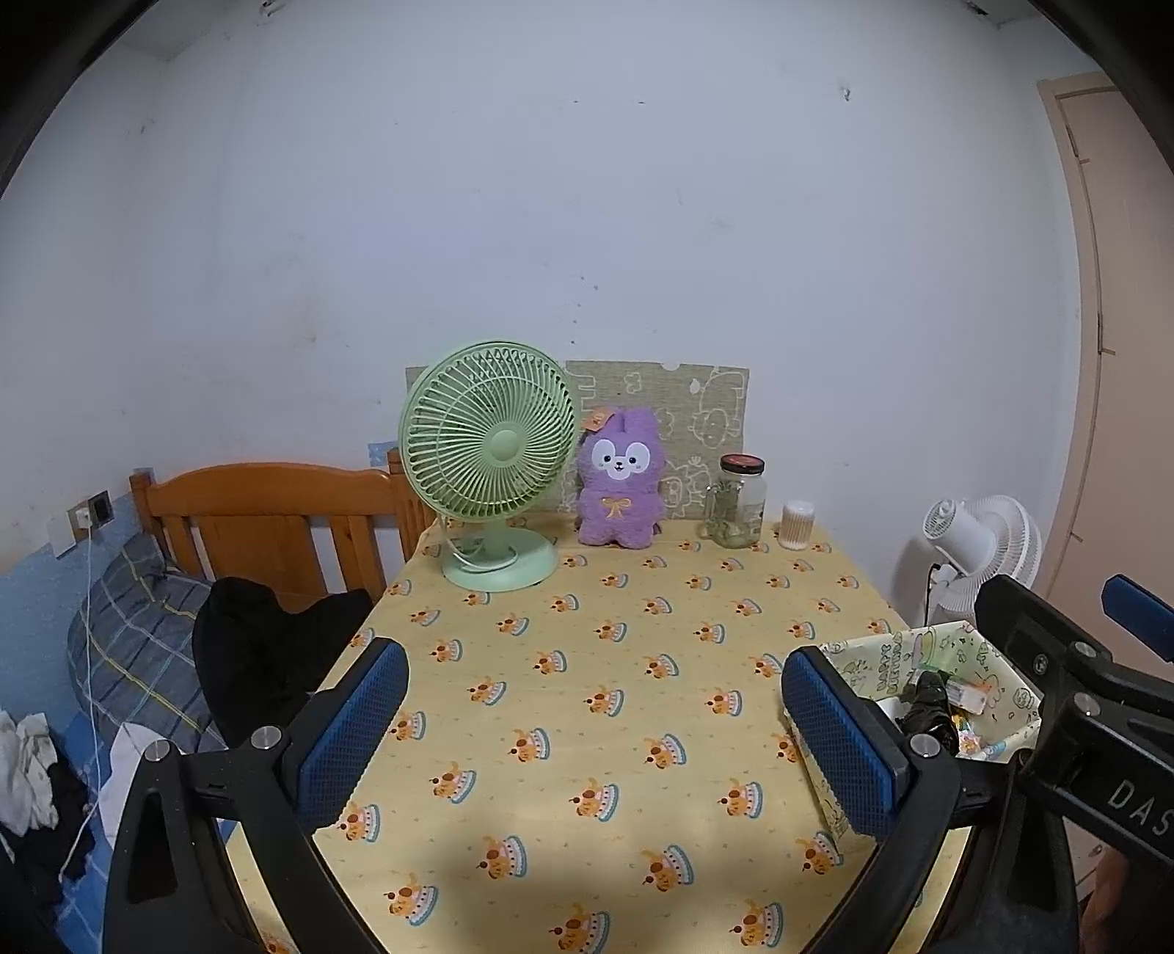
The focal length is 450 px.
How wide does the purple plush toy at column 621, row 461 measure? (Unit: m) 0.121 m.
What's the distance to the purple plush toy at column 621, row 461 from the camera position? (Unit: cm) 69.4 cm.
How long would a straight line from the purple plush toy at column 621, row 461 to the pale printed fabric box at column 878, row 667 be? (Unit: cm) 47.4 cm.
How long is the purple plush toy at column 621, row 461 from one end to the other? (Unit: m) 0.219 m.
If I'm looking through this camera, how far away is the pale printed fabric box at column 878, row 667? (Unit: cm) 33.1 cm.
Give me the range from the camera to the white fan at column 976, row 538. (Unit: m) 0.632 m.
